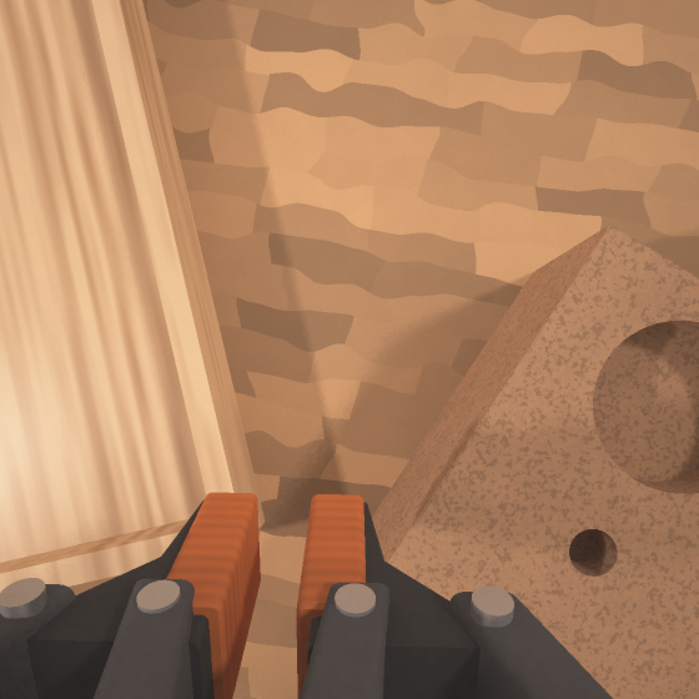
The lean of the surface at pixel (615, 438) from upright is 90°.
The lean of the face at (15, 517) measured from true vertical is 90°.
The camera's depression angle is 86°.
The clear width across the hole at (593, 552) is 1 cm.
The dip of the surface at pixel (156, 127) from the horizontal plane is 90°.
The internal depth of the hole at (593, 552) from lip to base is 1 cm.
